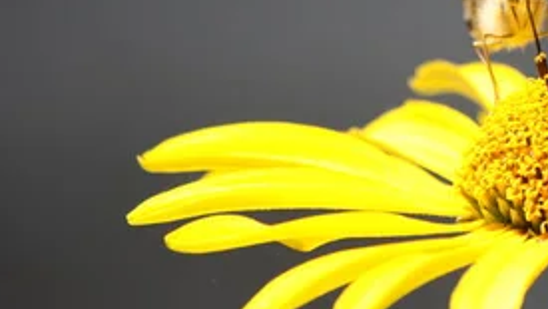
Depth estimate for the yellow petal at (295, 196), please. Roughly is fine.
16 centimeters

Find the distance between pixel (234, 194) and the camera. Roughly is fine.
15 centimeters

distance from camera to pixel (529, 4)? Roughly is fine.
17 centimeters

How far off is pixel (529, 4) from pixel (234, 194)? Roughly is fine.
3 centimeters

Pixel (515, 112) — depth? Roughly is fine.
17 centimeters

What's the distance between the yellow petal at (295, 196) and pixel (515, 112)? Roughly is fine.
2 centimeters

